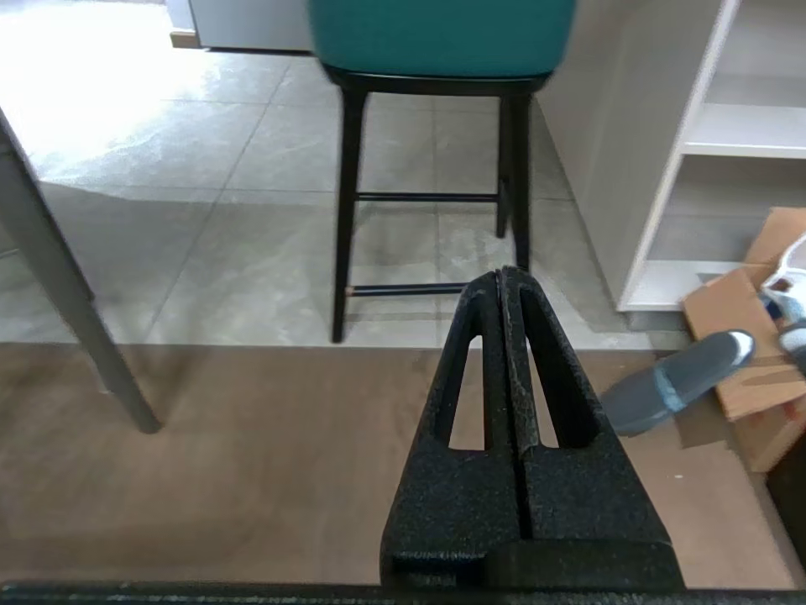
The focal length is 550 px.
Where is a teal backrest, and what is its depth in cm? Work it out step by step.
Position in the image: (458, 39)
Opposite edges: (314, 38), (567, 38)
Span in pixels = 567 - 314 = 253 px
Actual span: about 36.0 cm
Distance = focal length * actual span / span in pixels = 550 * 36.0 / 253 = 78.3 cm
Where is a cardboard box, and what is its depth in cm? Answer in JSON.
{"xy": [772, 404], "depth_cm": 85.2}
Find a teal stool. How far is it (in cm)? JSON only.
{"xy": [403, 47], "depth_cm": 75.1}
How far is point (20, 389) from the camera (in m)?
1.02
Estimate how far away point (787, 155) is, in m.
0.89
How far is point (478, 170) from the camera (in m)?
1.73
